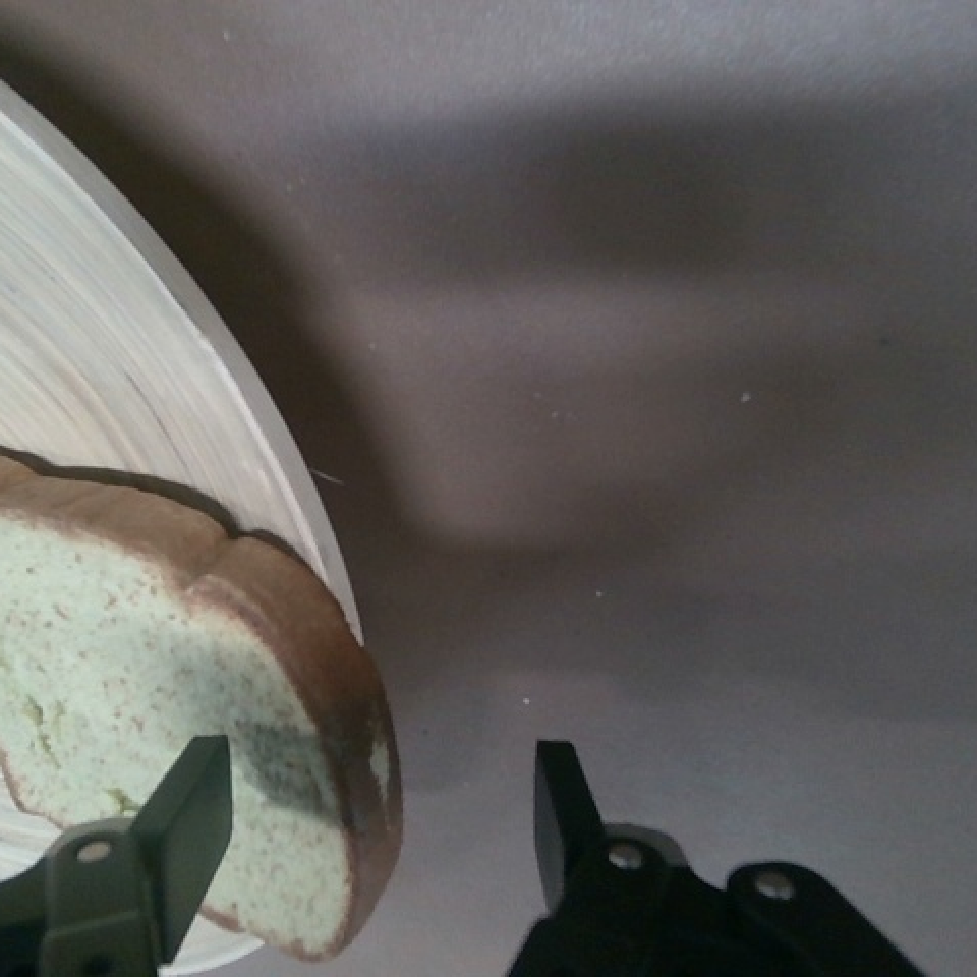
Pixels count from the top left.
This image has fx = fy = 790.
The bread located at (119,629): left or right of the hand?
Left.
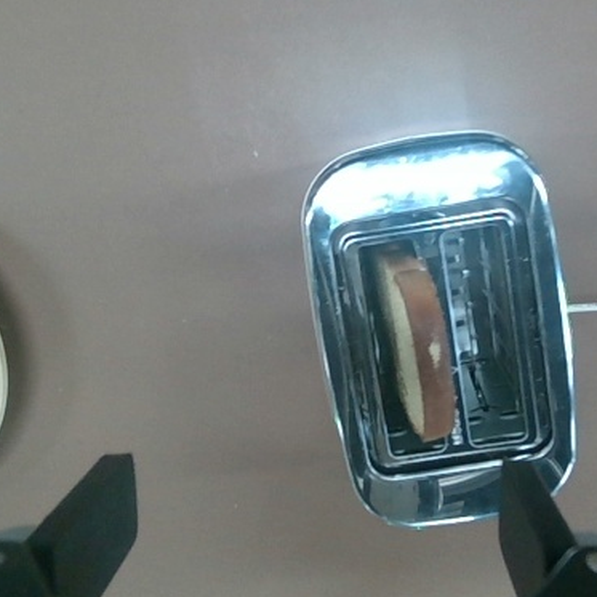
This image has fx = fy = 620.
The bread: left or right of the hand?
Right.
